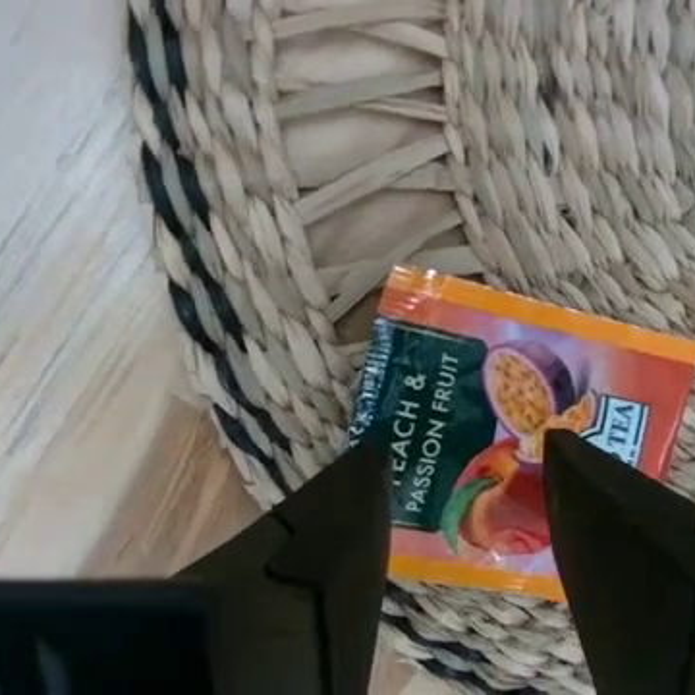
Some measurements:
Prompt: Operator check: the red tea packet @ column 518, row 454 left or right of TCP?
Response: Right.

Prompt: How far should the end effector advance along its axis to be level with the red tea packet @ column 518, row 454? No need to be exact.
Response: 0.02 m.

